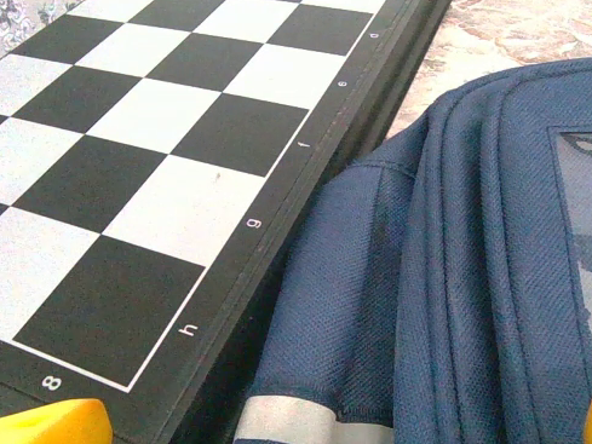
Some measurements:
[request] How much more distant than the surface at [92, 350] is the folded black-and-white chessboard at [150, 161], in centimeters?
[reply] 4.9
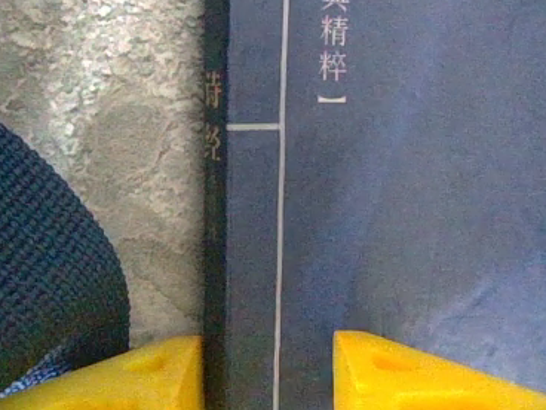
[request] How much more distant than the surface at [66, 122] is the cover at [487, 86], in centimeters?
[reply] 2.2
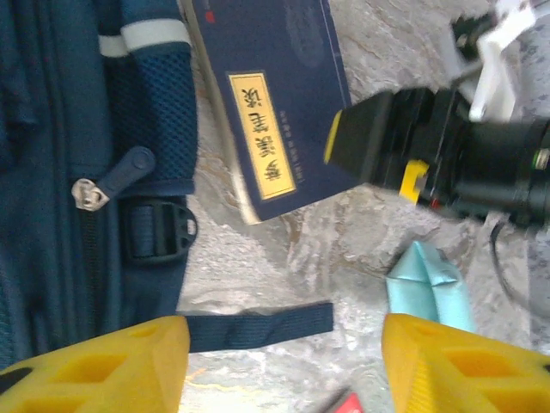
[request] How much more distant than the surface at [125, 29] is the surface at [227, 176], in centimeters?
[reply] 9.0
